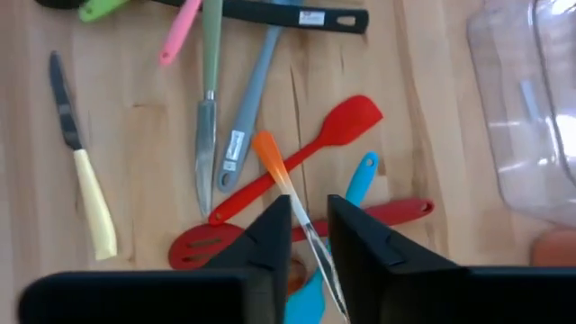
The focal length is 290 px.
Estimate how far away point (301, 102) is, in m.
0.306
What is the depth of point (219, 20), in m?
0.283
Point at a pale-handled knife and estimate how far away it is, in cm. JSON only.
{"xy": [202, 185], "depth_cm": 29.6}
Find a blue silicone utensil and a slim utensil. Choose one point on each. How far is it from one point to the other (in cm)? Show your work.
Blue silicone utensil: at (304, 305), depth ≈ 29.2 cm
Slim utensil: at (101, 225), depth ≈ 28.4 cm
Difference across the image ≈ 21.5 cm
Depth difference = 29.2 − 28.4 = 0.8 cm
Straight-line distance = √(difference across the image² + depth difference²) = √(21.5² + 0.8²) = 21.5 cm
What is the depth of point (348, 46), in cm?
31.3
